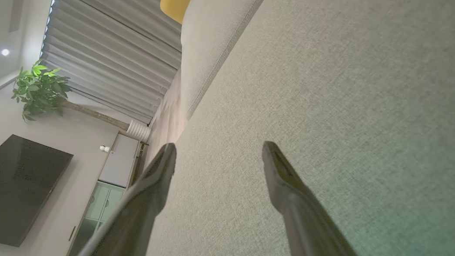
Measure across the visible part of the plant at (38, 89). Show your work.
Real size ~ 74.9 cm
Endpoints: (13, 94), (67, 84)
Size in pixels = sqrt((67 - 13)**2 + (94 - 84)**2) = 55 px
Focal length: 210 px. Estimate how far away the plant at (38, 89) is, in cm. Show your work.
Depth = focal length * real size / size in pixels = 210 * 74.9 / 55 = 286.0 cm
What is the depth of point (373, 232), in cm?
11.3
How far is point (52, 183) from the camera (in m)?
2.372
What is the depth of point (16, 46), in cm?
319.6
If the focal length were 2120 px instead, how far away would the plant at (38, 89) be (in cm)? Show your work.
Depth = focal length * real size / size in pixels = 2120 * 74.9 / 55 = 2887.1 cm
